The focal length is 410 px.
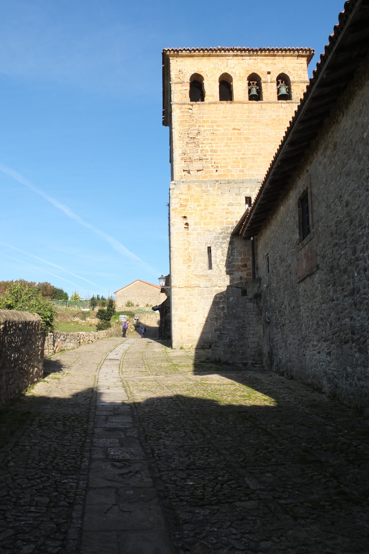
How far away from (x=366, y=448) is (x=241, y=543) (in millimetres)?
2439

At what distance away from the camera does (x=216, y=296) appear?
17.1 metres

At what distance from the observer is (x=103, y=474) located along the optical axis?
153 inches

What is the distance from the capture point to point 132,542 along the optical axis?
2.68 metres

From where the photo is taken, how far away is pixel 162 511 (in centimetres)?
313

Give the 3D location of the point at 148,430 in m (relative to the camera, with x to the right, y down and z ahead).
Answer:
(-0.48, 2.04, 5.47)

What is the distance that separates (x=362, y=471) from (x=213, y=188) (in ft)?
49.0

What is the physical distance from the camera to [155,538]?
2748mm

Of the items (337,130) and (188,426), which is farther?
(337,130)

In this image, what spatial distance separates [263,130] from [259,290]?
859 centimetres

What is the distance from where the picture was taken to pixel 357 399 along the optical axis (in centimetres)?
611

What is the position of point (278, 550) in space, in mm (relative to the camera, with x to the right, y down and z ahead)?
(593, 1731, 2600)

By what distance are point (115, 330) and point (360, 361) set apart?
102 feet

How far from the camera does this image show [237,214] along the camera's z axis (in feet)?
57.6

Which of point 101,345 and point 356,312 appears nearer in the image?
point 356,312

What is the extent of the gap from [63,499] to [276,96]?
19.4 meters

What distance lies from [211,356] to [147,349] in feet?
17.7

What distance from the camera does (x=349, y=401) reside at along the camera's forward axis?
21.0 ft

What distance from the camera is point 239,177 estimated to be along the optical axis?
59.3 ft

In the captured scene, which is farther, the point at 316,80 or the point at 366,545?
the point at 316,80

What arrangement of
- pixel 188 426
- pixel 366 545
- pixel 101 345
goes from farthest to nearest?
pixel 101 345, pixel 188 426, pixel 366 545

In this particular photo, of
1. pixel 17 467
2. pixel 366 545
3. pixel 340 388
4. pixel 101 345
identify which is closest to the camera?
pixel 366 545

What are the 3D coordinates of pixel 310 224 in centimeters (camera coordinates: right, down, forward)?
(255, -107, 830)
